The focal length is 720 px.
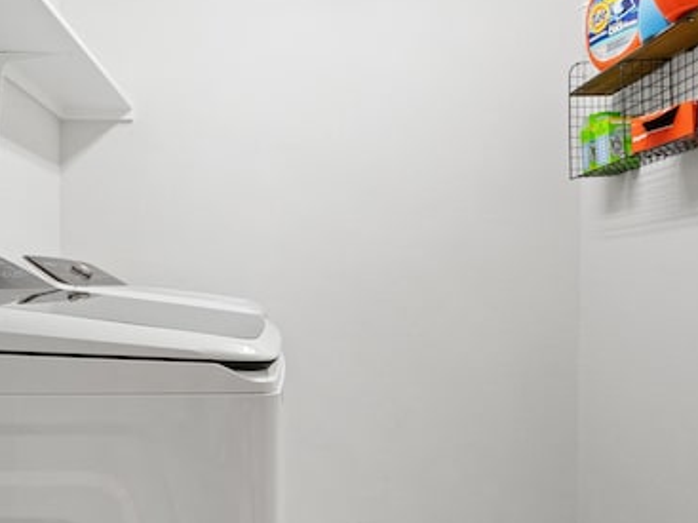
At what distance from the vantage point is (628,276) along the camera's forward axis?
7.67 ft

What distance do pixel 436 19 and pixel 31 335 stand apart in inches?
87.8

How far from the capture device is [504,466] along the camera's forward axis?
271cm

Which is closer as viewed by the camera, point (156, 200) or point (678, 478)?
point (678, 478)

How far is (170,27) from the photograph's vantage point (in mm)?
2771

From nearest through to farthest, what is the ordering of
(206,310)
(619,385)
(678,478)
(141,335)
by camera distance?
1. (141,335)
2. (206,310)
3. (678,478)
4. (619,385)

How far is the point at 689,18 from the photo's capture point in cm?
172

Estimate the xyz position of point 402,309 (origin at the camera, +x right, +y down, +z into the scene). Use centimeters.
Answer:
(20, 18, 274)

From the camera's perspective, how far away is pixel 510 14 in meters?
2.75

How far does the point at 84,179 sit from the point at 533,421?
1930 millimetres

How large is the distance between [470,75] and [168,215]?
1268 mm

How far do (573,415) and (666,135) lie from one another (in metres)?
1.27

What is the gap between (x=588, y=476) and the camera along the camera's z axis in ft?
8.54

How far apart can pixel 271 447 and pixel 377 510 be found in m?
1.94

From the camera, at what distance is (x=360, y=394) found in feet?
8.96

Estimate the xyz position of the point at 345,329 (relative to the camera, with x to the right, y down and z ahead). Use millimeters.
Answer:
(-13, 260, 2740)

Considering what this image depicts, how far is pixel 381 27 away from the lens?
276cm

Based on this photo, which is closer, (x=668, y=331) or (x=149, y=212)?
(x=668, y=331)

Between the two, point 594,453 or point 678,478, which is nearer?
point 678,478

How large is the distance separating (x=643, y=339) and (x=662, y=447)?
338 millimetres

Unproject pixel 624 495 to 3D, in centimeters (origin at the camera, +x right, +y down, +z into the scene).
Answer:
(90, 76, 231)

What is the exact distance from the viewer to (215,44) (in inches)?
109

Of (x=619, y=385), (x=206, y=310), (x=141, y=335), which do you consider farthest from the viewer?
(x=619, y=385)
